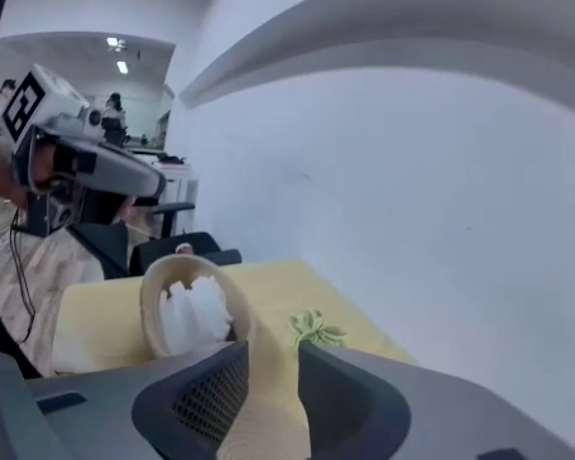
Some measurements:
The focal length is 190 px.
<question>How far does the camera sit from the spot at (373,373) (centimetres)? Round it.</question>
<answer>6 centimetres</answer>
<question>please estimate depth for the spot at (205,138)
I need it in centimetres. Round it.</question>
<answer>129 centimetres</answer>
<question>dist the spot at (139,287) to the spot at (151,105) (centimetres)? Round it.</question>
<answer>436 centimetres</answer>
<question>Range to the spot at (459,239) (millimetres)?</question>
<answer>301 millimetres</answer>
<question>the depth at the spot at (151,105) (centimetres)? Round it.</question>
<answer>292 centimetres</answer>
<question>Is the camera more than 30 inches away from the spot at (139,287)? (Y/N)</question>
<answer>N</answer>
